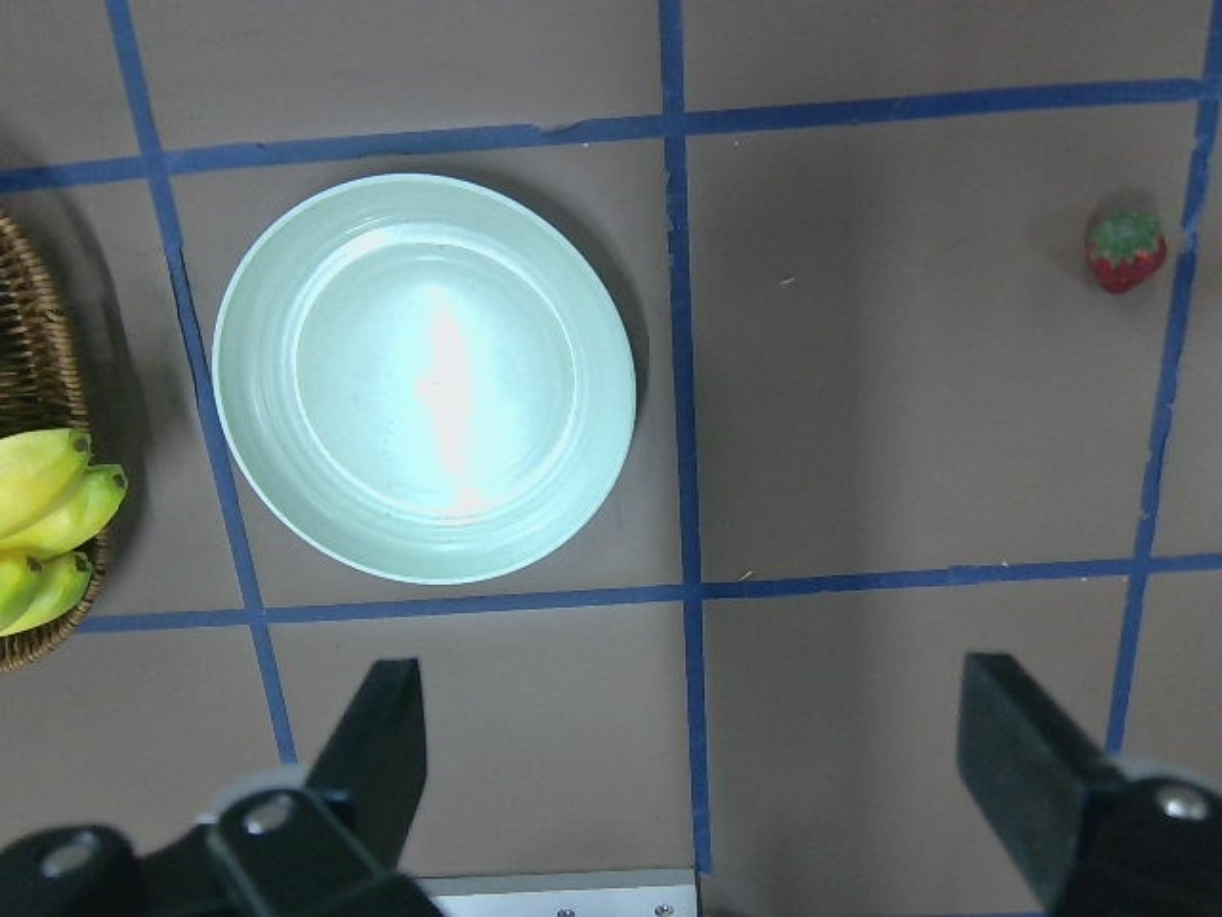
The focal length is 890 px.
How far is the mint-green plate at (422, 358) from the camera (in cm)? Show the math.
Actual size ≈ 19.6 cm
Opposite edges: (271, 226), (575, 530)
Size in pixels = √((575 - 271)² + (530 - 226)²) = 430 px
Depth = focal length · actual size / size in pixels = 890 · 19.6 / 430 = 40.6 cm
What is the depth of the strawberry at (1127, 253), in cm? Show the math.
Actual size ≈ 3.0 cm
Opposite edges: (1113, 217), (1139, 281)
Size in pixels = √((1139 - 1113)² + (281 - 217)²) = 69 px
Depth = focal length · actual size / size in pixels = 890 · 3.0 / 69 = 38.7 cm
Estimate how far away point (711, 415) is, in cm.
44.7
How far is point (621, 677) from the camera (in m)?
0.500
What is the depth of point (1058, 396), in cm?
44.3
